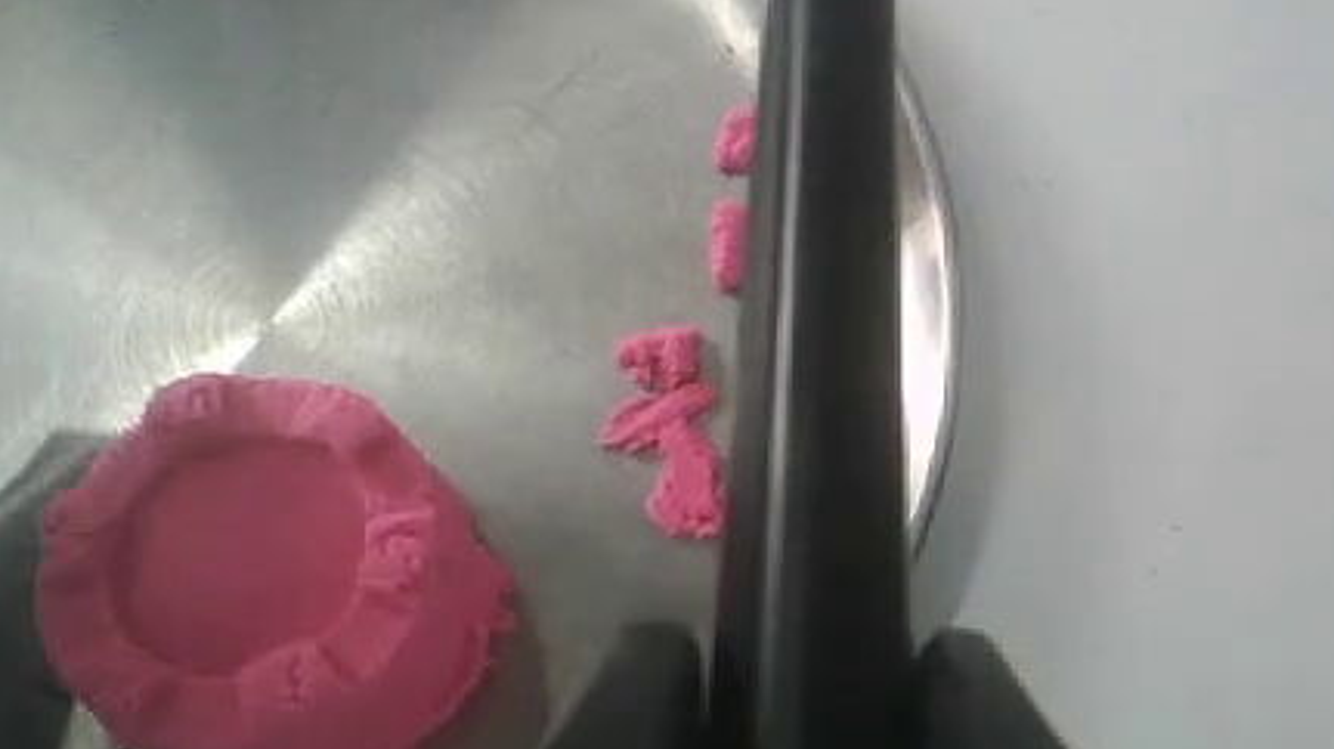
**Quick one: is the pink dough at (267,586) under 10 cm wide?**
yes

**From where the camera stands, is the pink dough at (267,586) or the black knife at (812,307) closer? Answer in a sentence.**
Between the pink dough at (267,586) and the black knife at (812,307), the one closer to the camera is the black knife.

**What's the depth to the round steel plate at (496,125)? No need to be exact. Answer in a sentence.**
In this image, the depth of the round steel plate at (496,125) is roughly 0.32 m.

